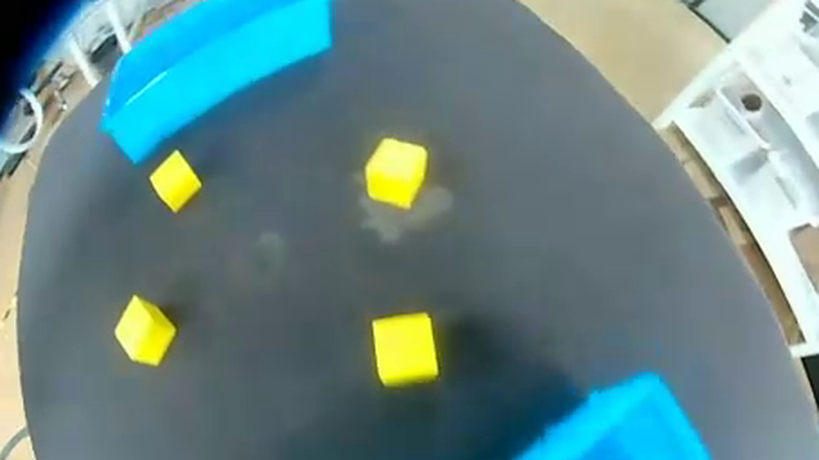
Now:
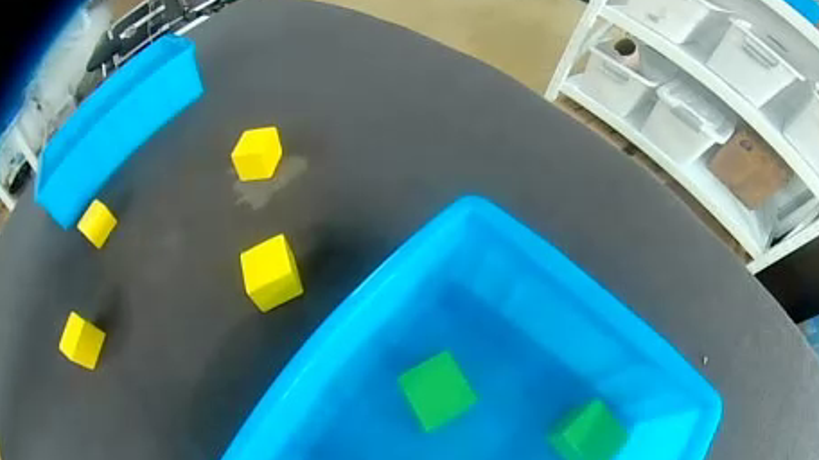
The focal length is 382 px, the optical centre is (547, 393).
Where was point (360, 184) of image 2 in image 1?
[510, 256]
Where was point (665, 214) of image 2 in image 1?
[771, 361]
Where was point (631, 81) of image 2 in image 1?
[746, 136]
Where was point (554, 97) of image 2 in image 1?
[665, 126]
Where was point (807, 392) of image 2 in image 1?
out of view
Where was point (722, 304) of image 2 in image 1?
[786, 456]
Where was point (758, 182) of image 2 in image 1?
out of view
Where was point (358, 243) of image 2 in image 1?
[501, 334]
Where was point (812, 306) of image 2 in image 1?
out of view
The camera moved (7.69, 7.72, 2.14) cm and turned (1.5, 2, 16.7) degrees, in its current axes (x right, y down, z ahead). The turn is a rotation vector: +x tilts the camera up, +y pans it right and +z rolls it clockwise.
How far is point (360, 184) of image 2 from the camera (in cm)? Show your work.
Match in image 1: (510, 256)
Lens distortion: too large to triangulate
Depth by eye ≈ 21.7 cm
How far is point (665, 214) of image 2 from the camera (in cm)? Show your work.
Match in image 1: (771, 361)
Lens distortion: too large to triangulate
Depth by eye ≈ 29.4 cm
